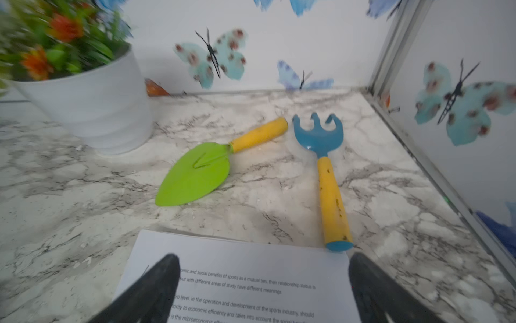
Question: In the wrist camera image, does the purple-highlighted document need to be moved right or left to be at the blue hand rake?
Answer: right

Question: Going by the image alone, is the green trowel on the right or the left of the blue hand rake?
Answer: left

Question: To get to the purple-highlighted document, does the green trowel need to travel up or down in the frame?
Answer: down

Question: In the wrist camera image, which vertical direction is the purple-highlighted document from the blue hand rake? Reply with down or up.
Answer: down

